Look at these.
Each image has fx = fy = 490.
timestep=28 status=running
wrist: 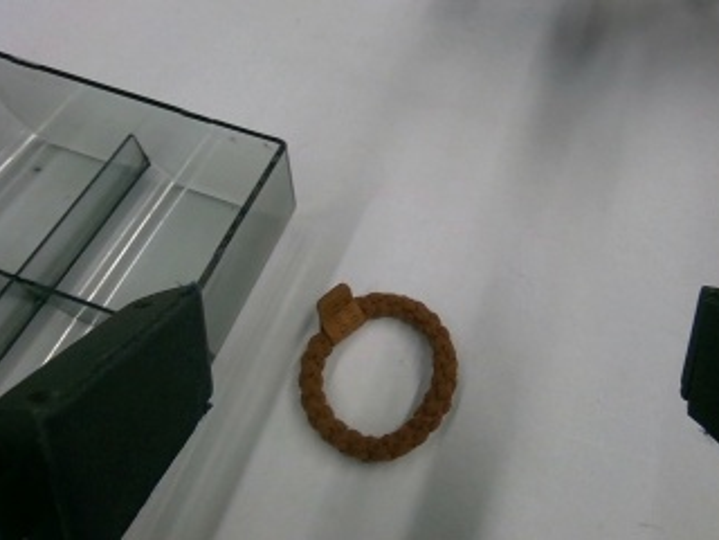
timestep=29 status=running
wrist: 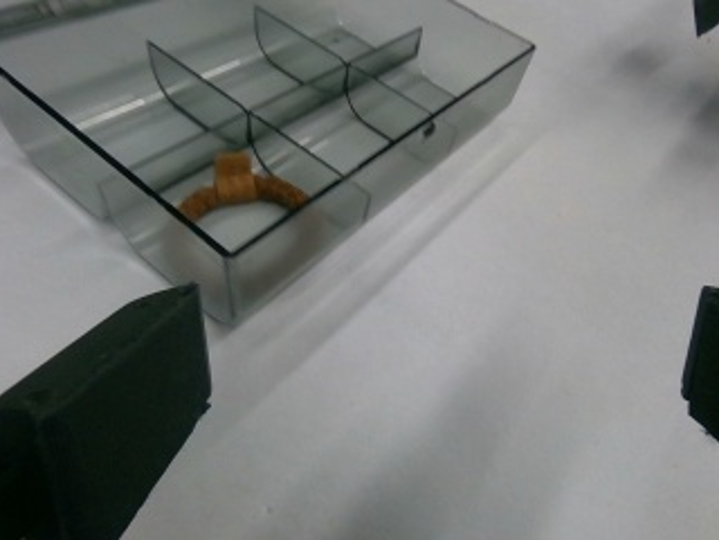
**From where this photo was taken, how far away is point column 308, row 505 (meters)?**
0.135 metres

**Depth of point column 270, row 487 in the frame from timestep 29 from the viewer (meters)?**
0.136 metres

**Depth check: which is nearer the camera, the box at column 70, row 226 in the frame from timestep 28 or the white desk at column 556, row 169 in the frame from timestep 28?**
the box

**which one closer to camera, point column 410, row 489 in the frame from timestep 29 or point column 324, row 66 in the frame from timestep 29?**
point column 410, row 489 in the frame from timestep 29

